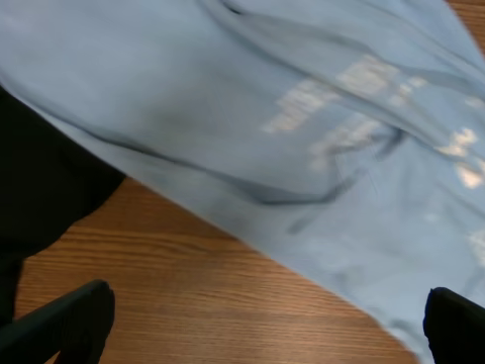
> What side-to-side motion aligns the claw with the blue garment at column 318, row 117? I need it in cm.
For the blue garment at column 318, row 117: 3.8 cm to the right.
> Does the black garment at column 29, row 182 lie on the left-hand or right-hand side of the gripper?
left
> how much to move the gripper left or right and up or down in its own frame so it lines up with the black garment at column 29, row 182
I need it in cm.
In gripper coordinates, pointing the fingers straight at the black garment at column 29, row 182 calls for a shift of 18.2 cm to the left and 3.5 cm down.
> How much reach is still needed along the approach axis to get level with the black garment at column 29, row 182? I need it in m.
Looks like 0.148 m.
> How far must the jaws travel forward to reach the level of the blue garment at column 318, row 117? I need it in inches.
I'd say 7.6 in.
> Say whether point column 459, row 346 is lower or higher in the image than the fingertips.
Point column 459, row 346 is lower in the image.
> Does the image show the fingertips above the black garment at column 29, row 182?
No.
